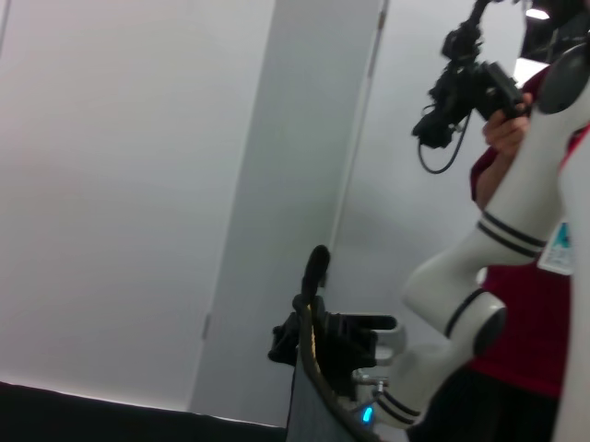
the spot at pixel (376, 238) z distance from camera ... 106.5 centimetres
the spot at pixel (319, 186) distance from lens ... 103.0 centimetres
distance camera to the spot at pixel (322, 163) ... 102.7 centimetres
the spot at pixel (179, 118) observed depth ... 95.1 centimetres
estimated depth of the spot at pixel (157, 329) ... 97.0 centimetres
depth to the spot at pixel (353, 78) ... 102.6 centimetres
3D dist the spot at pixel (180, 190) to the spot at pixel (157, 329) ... 24.3 centimetres
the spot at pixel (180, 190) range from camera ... 96.1 centimetres
